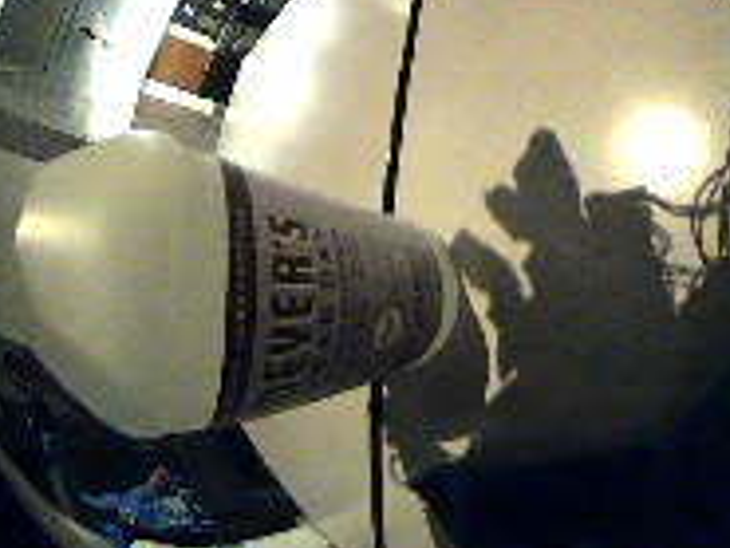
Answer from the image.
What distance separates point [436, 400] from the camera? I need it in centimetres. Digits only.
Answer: 16.5
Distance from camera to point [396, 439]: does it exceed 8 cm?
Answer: yes
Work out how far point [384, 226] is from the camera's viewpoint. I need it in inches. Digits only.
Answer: 4.1
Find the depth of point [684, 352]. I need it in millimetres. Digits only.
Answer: 67
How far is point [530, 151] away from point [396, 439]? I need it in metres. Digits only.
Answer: 0.195
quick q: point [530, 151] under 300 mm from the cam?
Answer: yes
